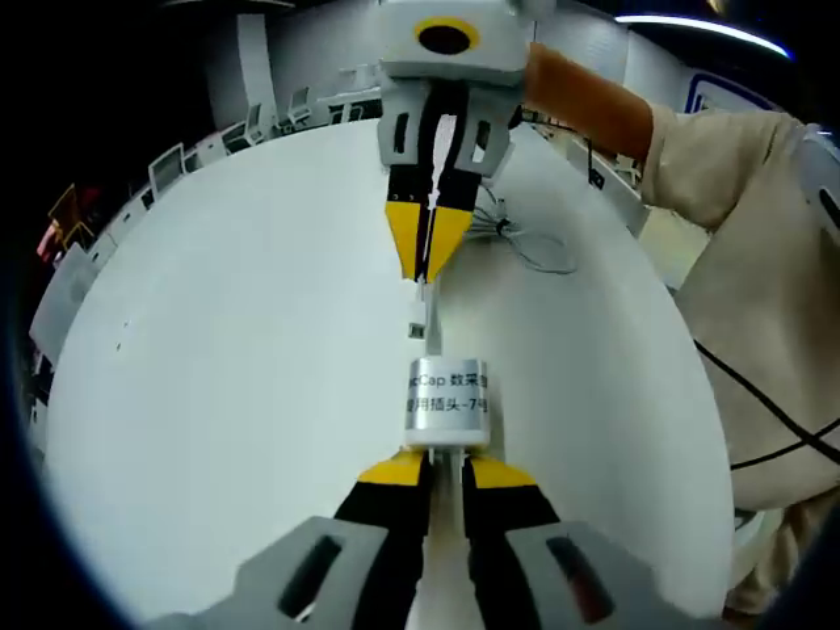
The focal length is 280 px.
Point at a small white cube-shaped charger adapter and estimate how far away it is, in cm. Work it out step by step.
Position in the image: (445, 400)
Edge pixels: (407, 400), (487, 400)
Size in the image = 487 - 407 = 80 px
Real size ≈ 3.2 cm
Depth = focal length * real size / size in the image = 280 * 3.2 / 80 = 11.2 cm
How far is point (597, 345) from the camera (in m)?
0.17
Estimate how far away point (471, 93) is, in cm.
11.1
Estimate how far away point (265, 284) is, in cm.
20.3
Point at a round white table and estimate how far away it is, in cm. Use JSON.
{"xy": [223, 394], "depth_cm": 14.3}
